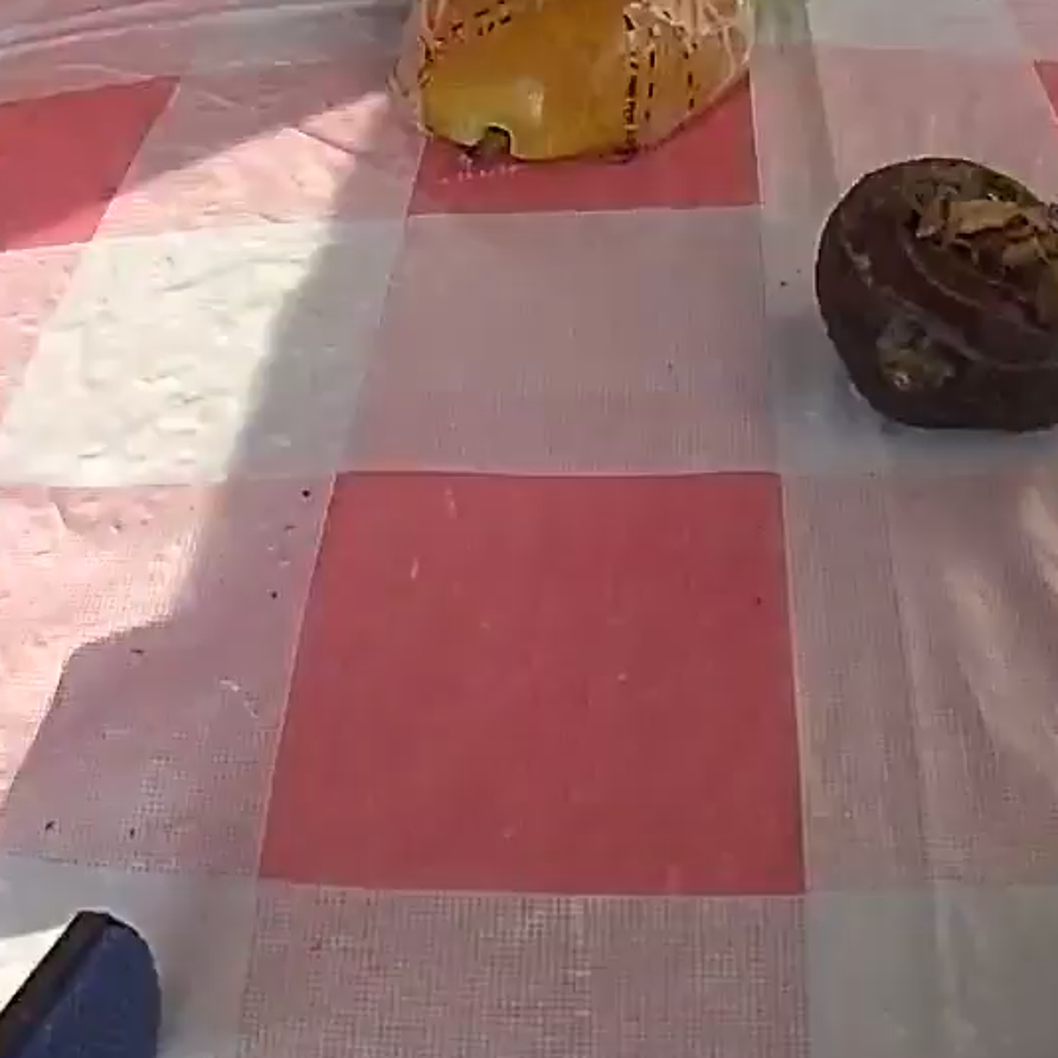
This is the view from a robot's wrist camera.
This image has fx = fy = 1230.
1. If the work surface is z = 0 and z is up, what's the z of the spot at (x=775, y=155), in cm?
Its height is 0.0 centimetres.
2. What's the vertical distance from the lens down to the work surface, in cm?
The camera is at 11.5 centimetres.
